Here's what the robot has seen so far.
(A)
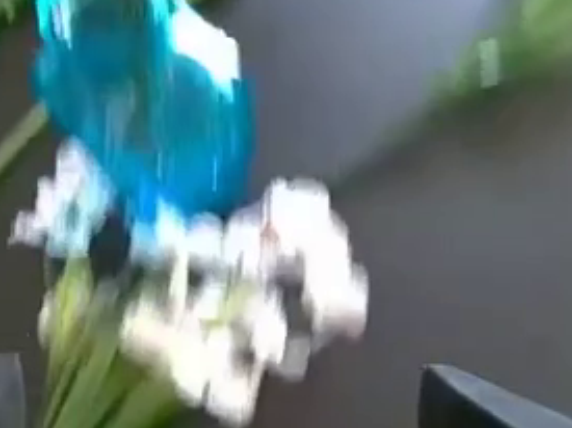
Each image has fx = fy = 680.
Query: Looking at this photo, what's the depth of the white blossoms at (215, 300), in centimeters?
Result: 29.2
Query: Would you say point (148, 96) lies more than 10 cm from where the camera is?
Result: Yes.
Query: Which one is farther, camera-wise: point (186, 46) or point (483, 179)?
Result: point (483, 179)
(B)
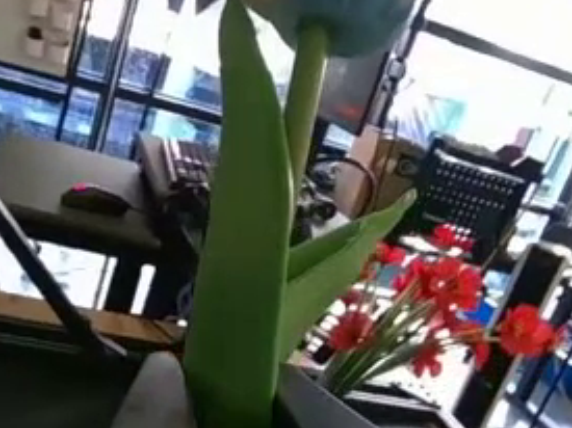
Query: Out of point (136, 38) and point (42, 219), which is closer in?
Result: point (42, 219)
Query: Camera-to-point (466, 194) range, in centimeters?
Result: 287.0
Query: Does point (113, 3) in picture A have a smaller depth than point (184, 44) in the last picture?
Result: Yes.
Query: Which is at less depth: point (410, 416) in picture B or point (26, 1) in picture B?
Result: point (410, 416) in picture B
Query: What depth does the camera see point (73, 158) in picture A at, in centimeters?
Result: 35.4
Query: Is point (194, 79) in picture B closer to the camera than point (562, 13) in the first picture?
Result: No.
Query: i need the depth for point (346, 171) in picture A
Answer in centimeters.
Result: 33.9
